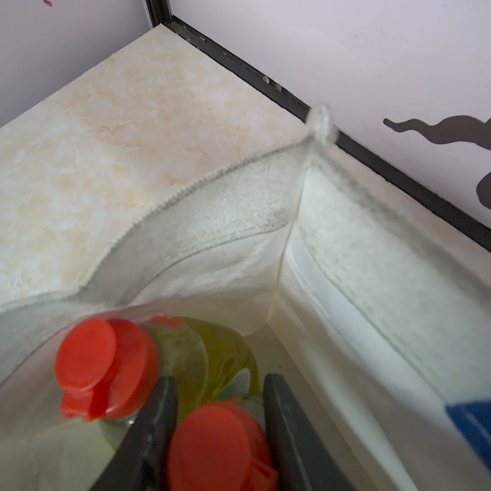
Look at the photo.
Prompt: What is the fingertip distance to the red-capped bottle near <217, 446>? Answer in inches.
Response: about 1.1 in

